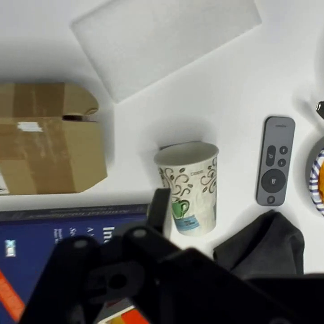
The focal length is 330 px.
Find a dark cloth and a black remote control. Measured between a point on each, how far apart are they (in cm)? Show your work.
Dark cloth: at (265, 247), depth ≈ 49.5 cm
Black remote control: at (275, 160), depth ≈ 50.5 cm
Difference across the image ≈ 13.1 cm
Depth difference = 50.5 - 49.5 = 1.0 cm
Total distance = √(difference across the image² + depth difference²) = √(13.1² + 1.0²) = 13.1 cm
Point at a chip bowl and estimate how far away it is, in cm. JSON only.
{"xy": [312, 179], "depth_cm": 48.9}
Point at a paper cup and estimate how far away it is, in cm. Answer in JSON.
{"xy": [191, 193], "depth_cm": 42.8}
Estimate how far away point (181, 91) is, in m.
0.469
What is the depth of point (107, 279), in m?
0.110
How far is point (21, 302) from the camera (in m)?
0.478
